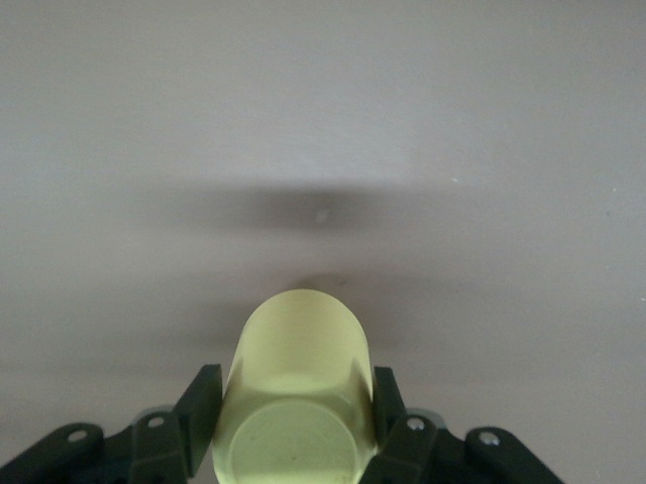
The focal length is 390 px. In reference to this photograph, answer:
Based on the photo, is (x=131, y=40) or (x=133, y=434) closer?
(x=133, y=434)

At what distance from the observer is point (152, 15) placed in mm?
241

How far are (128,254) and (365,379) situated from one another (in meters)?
0.193

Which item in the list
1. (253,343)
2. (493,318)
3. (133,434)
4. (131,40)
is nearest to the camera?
(133,434)

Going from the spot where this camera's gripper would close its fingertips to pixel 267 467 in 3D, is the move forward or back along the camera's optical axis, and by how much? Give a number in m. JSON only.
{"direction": "back", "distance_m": 0.040}

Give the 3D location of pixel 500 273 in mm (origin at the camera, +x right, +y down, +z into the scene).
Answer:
(120, 21, 267)

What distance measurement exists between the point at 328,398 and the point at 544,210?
213 millimetres

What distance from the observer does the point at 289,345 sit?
0.478ft

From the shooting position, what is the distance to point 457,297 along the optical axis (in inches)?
10.62

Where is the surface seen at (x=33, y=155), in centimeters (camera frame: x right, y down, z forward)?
(-19.1, -5.7, 25.3)

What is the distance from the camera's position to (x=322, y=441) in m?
0.123

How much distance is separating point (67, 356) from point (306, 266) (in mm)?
182

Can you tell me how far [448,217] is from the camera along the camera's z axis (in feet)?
0.857

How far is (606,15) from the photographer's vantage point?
0.797 feet

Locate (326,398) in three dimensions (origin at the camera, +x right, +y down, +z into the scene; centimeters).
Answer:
(0.0, 4.9, 12.4)

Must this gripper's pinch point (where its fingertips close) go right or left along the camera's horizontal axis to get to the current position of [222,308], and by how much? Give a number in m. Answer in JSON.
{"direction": "left", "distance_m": 0.060}

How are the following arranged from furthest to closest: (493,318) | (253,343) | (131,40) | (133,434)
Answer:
(493,318), (131,40), (253,343), (133,434)

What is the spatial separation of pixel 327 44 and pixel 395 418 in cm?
21.9

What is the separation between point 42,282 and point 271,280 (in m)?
0.157

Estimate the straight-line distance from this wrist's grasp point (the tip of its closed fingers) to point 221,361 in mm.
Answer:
130

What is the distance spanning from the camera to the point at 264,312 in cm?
18.0

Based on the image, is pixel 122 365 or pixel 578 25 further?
pixel 122 365

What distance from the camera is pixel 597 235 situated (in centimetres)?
26.4

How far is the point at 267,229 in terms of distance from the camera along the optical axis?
0.858 ft

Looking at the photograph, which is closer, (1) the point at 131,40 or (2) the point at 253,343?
(2) the point at 253,343

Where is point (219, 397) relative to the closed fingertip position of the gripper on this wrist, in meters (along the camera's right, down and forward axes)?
(-0.031, 0.001, -0.011)

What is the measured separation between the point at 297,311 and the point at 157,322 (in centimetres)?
14.4
